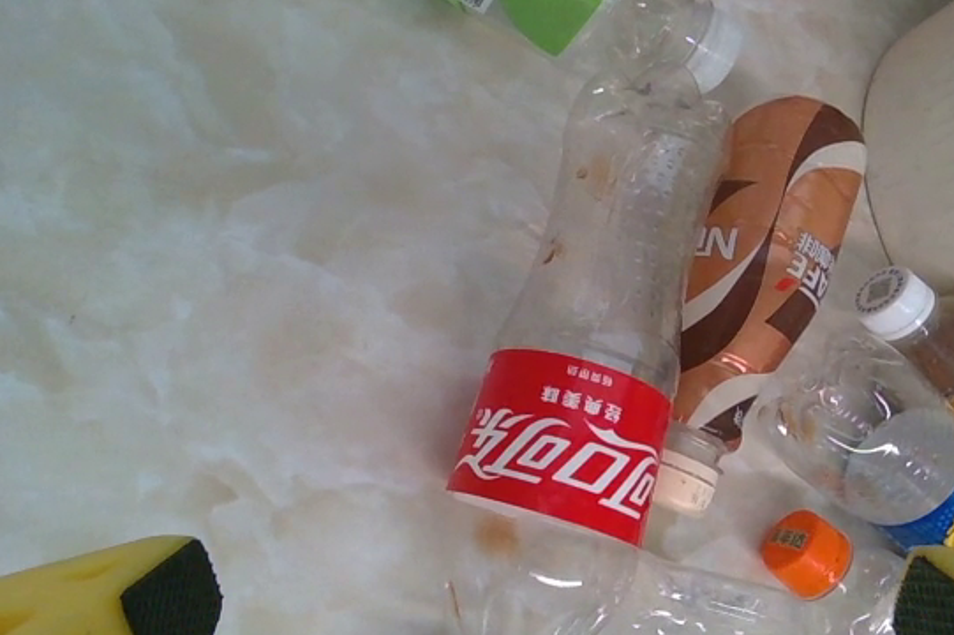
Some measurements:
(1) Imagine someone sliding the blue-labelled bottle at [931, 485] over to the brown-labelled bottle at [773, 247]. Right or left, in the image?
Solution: Left
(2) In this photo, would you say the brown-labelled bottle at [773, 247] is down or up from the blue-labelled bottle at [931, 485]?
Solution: Up
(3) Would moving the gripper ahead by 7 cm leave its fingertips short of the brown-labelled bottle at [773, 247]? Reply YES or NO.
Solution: YES
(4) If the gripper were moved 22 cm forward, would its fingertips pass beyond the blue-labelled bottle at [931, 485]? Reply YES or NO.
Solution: YES
